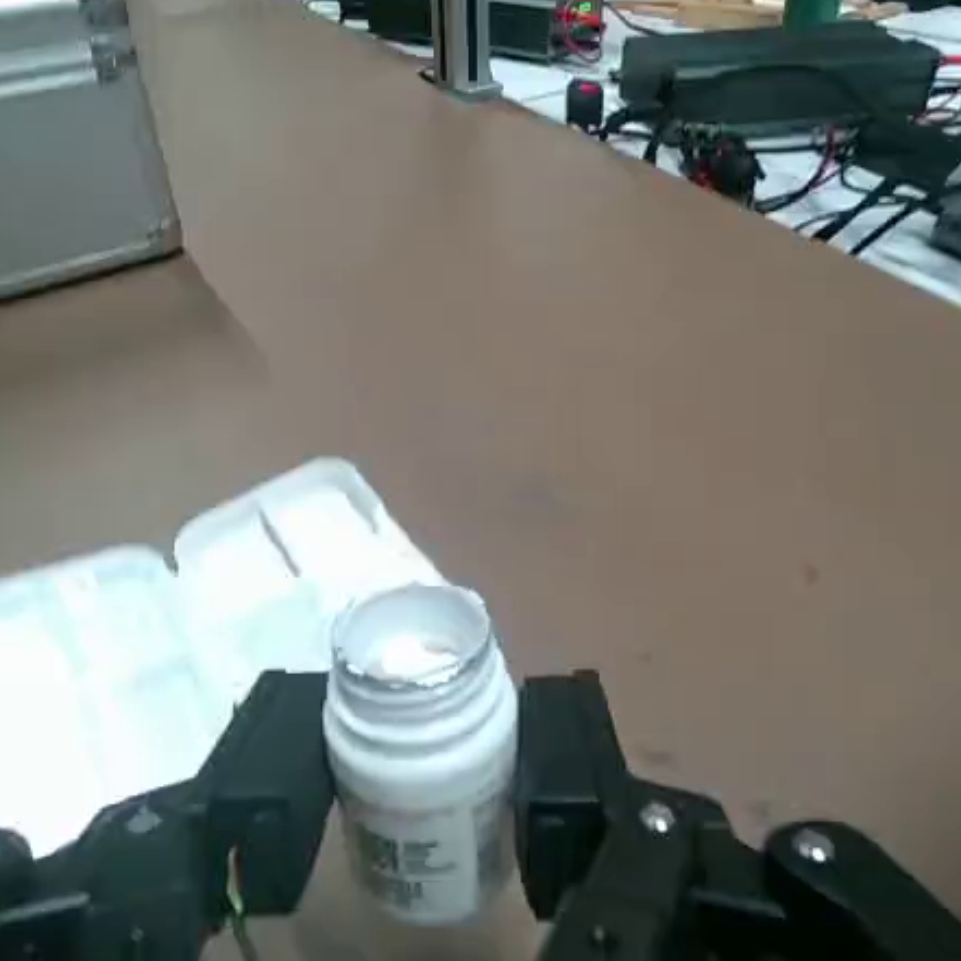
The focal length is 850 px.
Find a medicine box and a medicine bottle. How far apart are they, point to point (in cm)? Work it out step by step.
Medicine box: at (151, 622), depth: about 28.8 cm
Medicine bottle: at (412, 709), depth: about 11.6 cm
Gap across the image: about 10.7 cm
Depth gap = 28.8 - 11.6 = 17.2 cm
Distance = sqrt(gap across the image^2 + depth gap^2) = sqrt(10.7^2 + 17.2^2) = 20.3 cm
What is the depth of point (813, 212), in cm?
58.0
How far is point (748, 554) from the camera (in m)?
0.330
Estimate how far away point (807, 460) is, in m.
0.372
